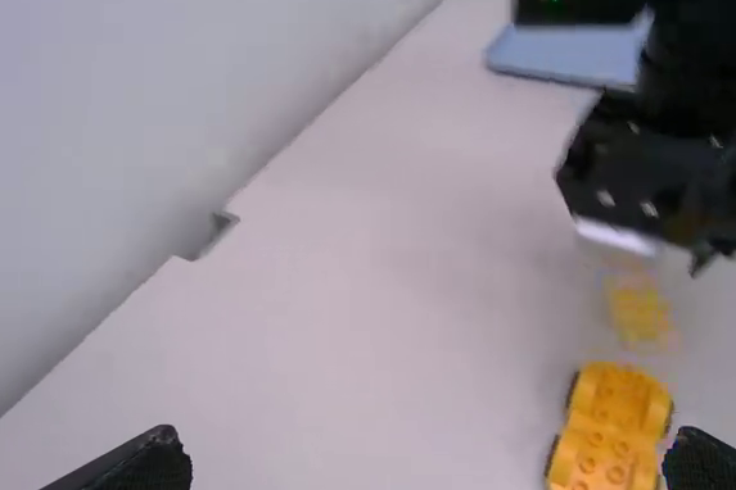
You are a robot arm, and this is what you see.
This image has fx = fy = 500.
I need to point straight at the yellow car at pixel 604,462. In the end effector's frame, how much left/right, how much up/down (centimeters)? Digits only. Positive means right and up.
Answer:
(10.5, -15.3)
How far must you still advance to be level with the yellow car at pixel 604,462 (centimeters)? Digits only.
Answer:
14.2
